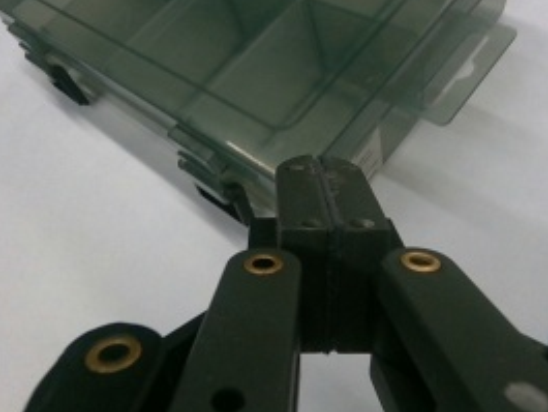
1. Guess how far point (180, 216) is from the lens.
Options: 256 millimeters | 181 millimeters | 127 millimeters | 364 millimeters
181 millimeters
2. If I drew a straight line from point (393, 104) to point (520, 203), how long would it be?
Options: 88 millimeters | 55 millimeters
55 millimeters
3. From the camera's point of view, is point (520, 203) or point (1, 44) farther away?
Options: point (520, 203) | point (1, 44)
point (1, 44)
